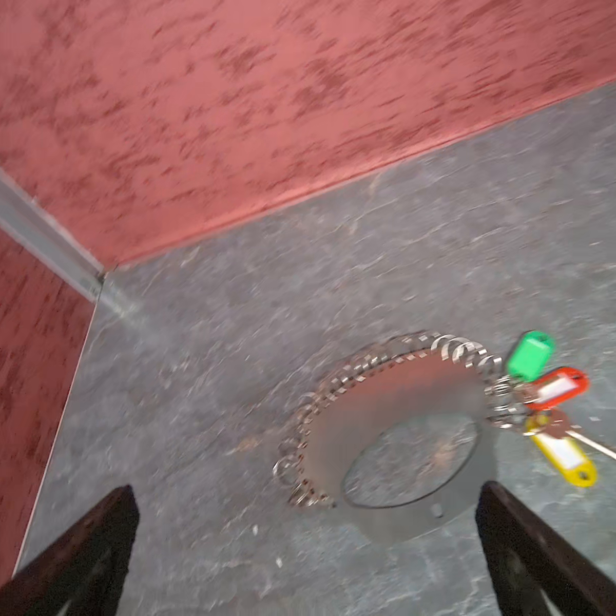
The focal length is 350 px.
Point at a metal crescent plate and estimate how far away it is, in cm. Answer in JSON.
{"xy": [428, 386], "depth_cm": 29.6}
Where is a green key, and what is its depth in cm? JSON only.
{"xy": [534, 349], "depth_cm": 28.3}
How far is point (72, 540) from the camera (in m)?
0.074
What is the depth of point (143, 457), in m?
0.344
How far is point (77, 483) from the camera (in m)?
0.350
